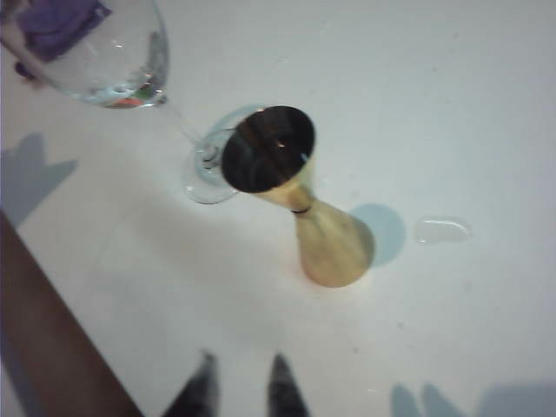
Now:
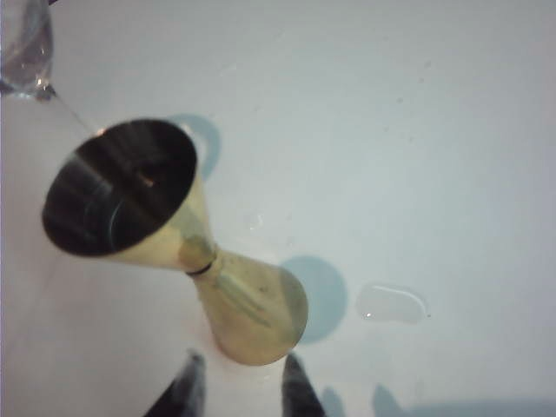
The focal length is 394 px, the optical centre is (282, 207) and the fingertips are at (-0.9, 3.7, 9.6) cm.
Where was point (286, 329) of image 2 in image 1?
[360, 257]
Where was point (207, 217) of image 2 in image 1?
[313, 171]
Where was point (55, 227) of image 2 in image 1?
[226, 173]
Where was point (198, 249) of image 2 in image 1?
[305, 194]
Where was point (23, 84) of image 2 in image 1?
[149, 97]
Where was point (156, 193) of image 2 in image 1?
[282, 154]
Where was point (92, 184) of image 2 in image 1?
[244, 148]
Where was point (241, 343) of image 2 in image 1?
[327, 268]
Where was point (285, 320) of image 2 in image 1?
[359, 250]
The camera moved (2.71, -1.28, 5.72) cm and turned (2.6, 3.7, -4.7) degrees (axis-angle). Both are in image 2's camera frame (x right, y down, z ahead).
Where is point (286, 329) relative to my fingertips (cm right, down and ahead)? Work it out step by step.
Match in image 1: (360, 257)
Lens distortion: small
Without the rotation = (360, 257) rotated by (-2.6, -3.7, 4.7) degrees = (329, 280)
Parallax in y = 280 - 329 = -49 px
Pixels from centre = 280 - 207 = 73 px
Depth = (focal length * move down - pixels from centre * move ahead) / parallax = (394 * (-1.28) - 73 * 5.72) / (-49) = (-504.32 - 417.56) / (-49) = -921.88 / (-49) = 18.8 cm
Right of the camera = (x - centre x) * depth / focal length = (286 - 282) * 18.8 / 394 = 0.2 cm
Down from the camera = (y - centre y) * depth / focal length = (329 - 207) * 18.8 / 394 = 5.8 cm
Offset = (right, down, depth) - fingertips = (0.2, 5.8, 18.8) - (-0.9, 3.7, 9.6) = (1.1, 2.1, 9.2) cm
Would closing now pinch that exact spot? no
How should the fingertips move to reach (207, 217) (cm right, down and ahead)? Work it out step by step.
Match in image 1: (313, 171)
Lens distortion: small
Without the rotation = (313, 171) rotated by (-2.6, -3.7, 4.7) degrees = (290, 191)
Parallax in x = 290 - 207 = 83 px
Pixels from centre = 290 - 282 = 8 px
Depth = (focal length * move right - pixels from centre * move ahead) / parallax = (394 * 2.71 - 8 * 5.72) / 83 = (1067.74 - 45.76) / 83 = 1021.98 / 83 = 12.3 cm
Right of the camera = (x - centre x) * depth / focal length = (207 - 282) * 12.3 / 394 = -2.3 cm
Down from the camera = (y - centre y) * depth / focal length = (217 - 207) * 12.3 / 394 = 0.3 cm
Offset = (right, down, depth) - fingertips = (-2.3, 0.3, 12.3) - (-0.9, 3.7, 9.6) = (-1.4, -3.4, 2.7) cm
Would closing now pinch that exact spot? no
